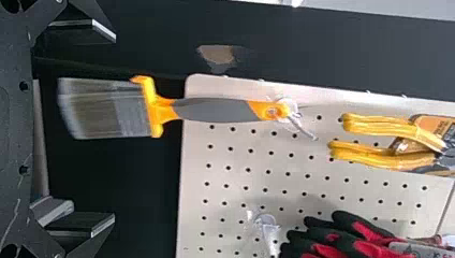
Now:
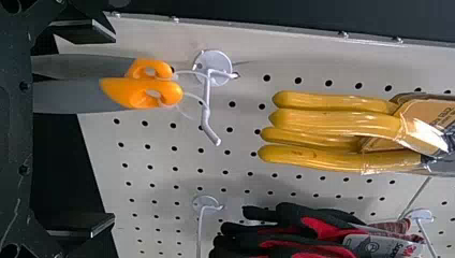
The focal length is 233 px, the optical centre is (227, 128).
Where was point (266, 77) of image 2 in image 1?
[319, 117]
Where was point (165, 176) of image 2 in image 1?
[237, 195]
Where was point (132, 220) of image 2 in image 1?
[199, 240]
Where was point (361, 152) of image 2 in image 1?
[395, 154]
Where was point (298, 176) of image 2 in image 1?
[342, 198]
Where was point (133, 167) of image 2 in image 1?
[213, 185]
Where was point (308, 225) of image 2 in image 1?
[358, 230]
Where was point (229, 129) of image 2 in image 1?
[290, 155]
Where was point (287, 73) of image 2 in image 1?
[332, 114]
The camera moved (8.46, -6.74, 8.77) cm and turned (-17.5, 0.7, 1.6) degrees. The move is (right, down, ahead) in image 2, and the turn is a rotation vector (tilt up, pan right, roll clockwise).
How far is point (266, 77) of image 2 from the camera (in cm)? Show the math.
Match in image 1: (319, 117)
Lens distortion: small
Without the rotation = (319, 117) rotated by (17.5, -0.7, -1.6) degrees = (320, 40)
Parallax in x = 320 - 266 = 54 px
Pixels from centre = 320 - 227 = 93 px
Depth = (focal length * move right - pixels from centre * move ahead) / parallax = (233 * 8.46 - 93 * 8.77) / 54 = (1971.18 - 815.61) / 54 = 1155.57 / 54 = 21.4 cm
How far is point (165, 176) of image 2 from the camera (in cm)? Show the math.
Match in image 1: (237, 195)
Lens distortion: small
Without the rotation = (237, 195) rotated by (17.5, -0.7, -1.6) degrees = (235, 122)
Parallax in x = 235 - 165 = 70 px
Pixels from centre = 235 - 227 = 8 px
Depth = (focal length * move right - pixels from centre * move ahead) / parallax = (233 * 8.46 - 8 * 8.77) / 70 = (1971.18 - 70.16) / 70 = 1901.02 / 70 = 27.2 cm
